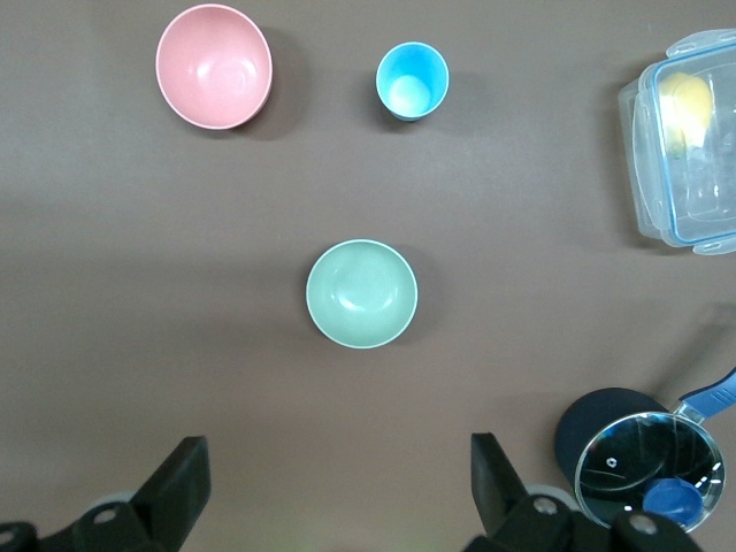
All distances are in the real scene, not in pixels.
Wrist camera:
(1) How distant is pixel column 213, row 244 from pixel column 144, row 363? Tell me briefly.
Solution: Approximately 20.0 cm.
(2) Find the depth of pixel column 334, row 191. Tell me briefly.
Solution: Estimated at 57.2 cm.
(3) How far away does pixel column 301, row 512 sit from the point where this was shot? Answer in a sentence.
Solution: It's 64.5 cm away.
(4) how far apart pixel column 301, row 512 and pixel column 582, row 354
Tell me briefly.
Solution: Looks like 45.5 cm.
